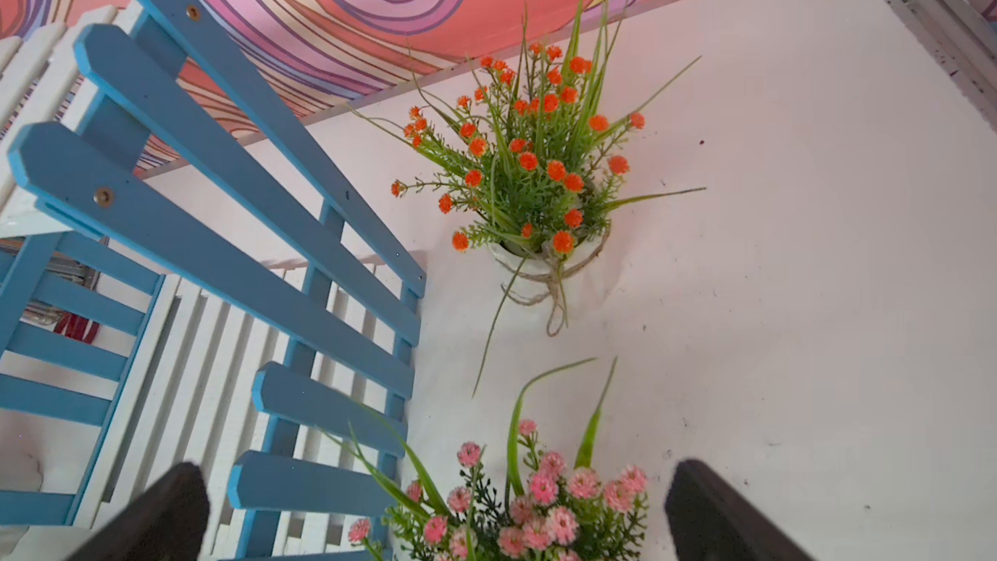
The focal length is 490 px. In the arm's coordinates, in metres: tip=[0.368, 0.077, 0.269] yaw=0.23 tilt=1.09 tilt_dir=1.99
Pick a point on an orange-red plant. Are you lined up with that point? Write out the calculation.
Orange-red plant: pixel (530, 152)
Going straight down, the gripper lands at: (534, 522)
Error right in the image ~ 0.013 m
Error up in the image ~ 0.151 m
Image right, in the arm's axes = (cos(yaw), sin(yaw)) = (cos(0.23), sin(0.23)) = (0.974, 0.228)
Image up, in the arm's axes = (-sin(yaw), cos(yaw)) = (-0.228, 0.974)
Move = error right * image right + error up * image up = 0.013 * (0.974, 0.228) + 0.151 * (-0.228, 0.974) = (-0.022, 0.150) m
New position = tip + move = (0.368, 0.077) + (-0.022, 0.150) = (0.346, 0.227) m
Length of the move = sqrt((-0.022)**2 + 0.150**2) = 0.152 m
Lined up (within 0.02 m)? 0.152 >= 0.02, so no
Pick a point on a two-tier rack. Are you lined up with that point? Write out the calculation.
Two-tier rack: pixel (145, 218)
Going straight down, the gripper lands at: (534, 522)
Error right in the image ~ -0.116 m
Error up in the image ~ 0.084 m
Image right, in the arm's axes = (cos(yaw), sin(yaw)) = (cos(0.23), sin(0.23)) = (0.974, 0.228)
Image up, in the arm's axes = (-sin(yaw), cos(yaw)) = (-0.228, 0.974)
Move = error right * image right + error up * image up = -0.116 * (0.974, 0.228) + 0.084 * (-0.228, 0.974) = (-0.132, 0.055) m
New position = tip + move = (0.368, 0.077) + (-0.132, 0.055) = (0.236, 0.132) m
Length of the move = sqrt((-0.132)**2 + 0.055**2) = 0.143 m
Lined up (within 0.02 m)? 0.143 >= 0.02, so no
